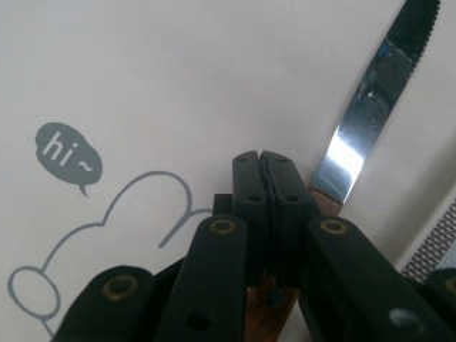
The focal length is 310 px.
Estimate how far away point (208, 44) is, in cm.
12.3
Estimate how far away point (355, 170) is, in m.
0.110
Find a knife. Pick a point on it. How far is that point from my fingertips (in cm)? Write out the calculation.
Where the fingertips would meet: pixel (258, 188), depth ~ 11.2 cm
Knife: pixel (395, 60), depth ~ 11.5 cm
Ahead = object depth - fingertip depth = 11.5 - 11.2 = 0.3 cm
Right of the fingertips ~ 5.1 cm
Down from the fingertips ~ -4.8 cm
Distance = sqrt(ahead**2 + right**2 + down**2) = sqrt(0.3**2 + 5.1**2 + (-4.8)**2) = 7.0 cm
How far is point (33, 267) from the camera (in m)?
0.111
